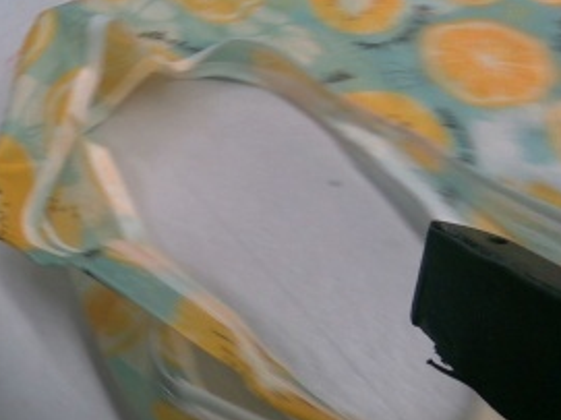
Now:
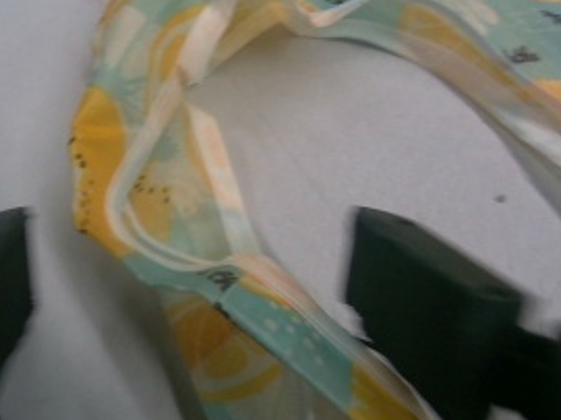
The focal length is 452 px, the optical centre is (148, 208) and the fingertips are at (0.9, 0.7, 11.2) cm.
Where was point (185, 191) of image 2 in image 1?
[89, 206]
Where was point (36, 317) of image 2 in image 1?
out of view
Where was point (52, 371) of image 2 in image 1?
out of view
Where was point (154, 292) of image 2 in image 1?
[68, 285]
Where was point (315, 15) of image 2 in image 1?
[175, 63]
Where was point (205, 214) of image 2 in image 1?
[106, 222]
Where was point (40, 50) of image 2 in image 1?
out of view
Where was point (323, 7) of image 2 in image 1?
[184, 56]
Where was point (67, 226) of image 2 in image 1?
out of view
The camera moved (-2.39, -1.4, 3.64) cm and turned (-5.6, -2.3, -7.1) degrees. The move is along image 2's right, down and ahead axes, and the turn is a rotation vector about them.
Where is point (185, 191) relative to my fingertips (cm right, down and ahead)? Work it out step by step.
Match in image 1: (89, 206)
Lens distortion: small
With the camera's turn undone = (89, 206) rotated by (5.6, 2.3, 7.1) degrees = (110, 156)
Parallax in x = 110 - 185 = -75 px
Pixels from centre = 110 - 148 = -38 px
Depth = (focal length * move right - pixels from centre * move ahead) / parallax = (452 * (-2.39) - (-38) * 3.64) / (-75) = (-1080.28 - (-138.32)) / (-75) = -941.96 / (-75) = 12.6 cm
Right of the camera = (x - centre x) * depth / focal length = (185 - 148) * 12.6 / 452 = 1.0 cm
Down from the camera = (y - centre y) * depth / focal length = (191 - 208) * 12.6 / 452 = -0.5 cm
Offset = (right, down, depth) - fingertips = (1.0, -0.5, 12.6) - (0.9, 0.7, 11.2) = (0.1, -1.2, 1.4) cm
Between the fingers? no
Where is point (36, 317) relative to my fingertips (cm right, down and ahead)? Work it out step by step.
Match in image 1: out of view, so can't triangulate
Estimated depth ~ 12.6 cm
Right of the camera = (x - centre x) * depth / focal length = (36 - 148) * 12.6 / 452 = -3.1 cm
Down from the camera = (y - centre y) * depth / focal length = (317 - 208) * 12.6 / 452 = 3.0 cm
Offset = (right, down, depth) - fingertips = (-3.1, 3.0, 12.6) - (0.9, 0.7, 11.2) = (-4.0, 2.3, 1.4) cm
Between the fingers? no
